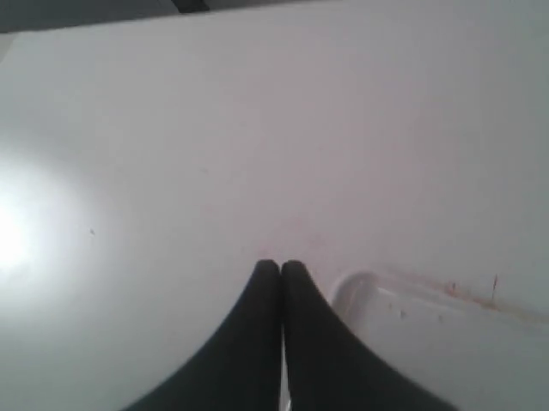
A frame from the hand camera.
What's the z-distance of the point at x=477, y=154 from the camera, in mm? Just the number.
365
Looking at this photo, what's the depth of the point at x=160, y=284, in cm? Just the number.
43.4
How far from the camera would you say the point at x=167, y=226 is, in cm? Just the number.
47.1
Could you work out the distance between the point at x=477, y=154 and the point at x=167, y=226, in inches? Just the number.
12.5
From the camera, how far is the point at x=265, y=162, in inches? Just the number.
18.1
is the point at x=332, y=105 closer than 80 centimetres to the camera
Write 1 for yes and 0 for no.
1
